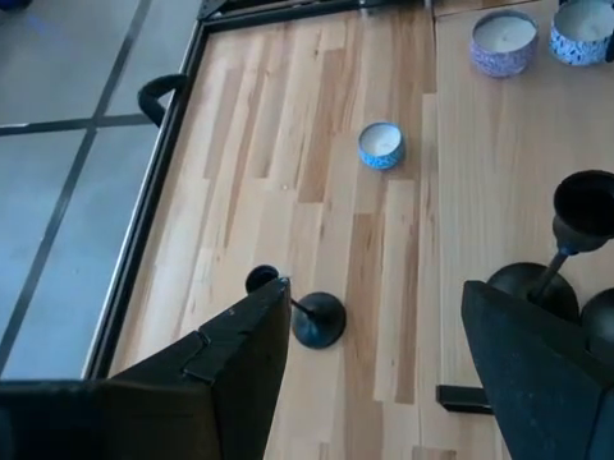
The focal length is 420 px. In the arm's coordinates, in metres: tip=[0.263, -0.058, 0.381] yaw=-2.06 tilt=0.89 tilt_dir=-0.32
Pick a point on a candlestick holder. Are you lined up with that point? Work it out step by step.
Candlestick holder: pixel (317, 314)
Going straight down, the gripper lands at: (422, 429)
Offset right in the image ≈ -0.111 m
Offset up in the image ≈ 0.126 m
Image right, in the arm's axes = (cos(yaw), sin(yaw)) = (cos(-2.06), sin(-2.06)) = (-0.470, -0.883)
Image up, in the arm's axes = (-sin(yaw), cos(yaw)) = (0.883, -0.470)
Move = offset right × image right + offset up × image up = -0.111 × (-0.470, -0.883) + 0.126 × (0.883, -0.470) = (0.163, 0.039) m
New position = tip + move = (0.263, -0.058) + (0.163, 0.039) = (0.426, -0.019) m
Length of the move = √(0.163² + 0.039²) = 0.168 m
Lined up (within 0.02 m)? 0.168 ≥ 0.02, so no
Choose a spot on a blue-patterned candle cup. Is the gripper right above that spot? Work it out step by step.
Blue-patterned candle cup: pixel (505, 31)
Going straight down, the gripper lands at: (422, 429)
Offset right in the image ≈ 0.118 m
Offset up in the image ≈ 0.329 m
Image right, in the arm's axes = (cos(yaw), sin(yaw)) = (cos(-2.06), sin(-2.06)) = (-0.470, -0.883)
Image up, in the arm's axes = (-sin(yaw), cos(yaw)) = (0.883, -0.470)
Move = offset right × image right + offset up × image up = 0.118 × (-0.470, -0.883) + 0.329 × (0.883, -0.470) = (0.235, -0.259) m
New position = tip + move = (0.263, -0.058) + (0.235, -0.259) = (0.498, -0.317) m
Length of the move = √(0.235² + (-0.259)²) = 0.350 m
Lined up (within 0.02 m)? 0.350 ≥ 0.02, so no
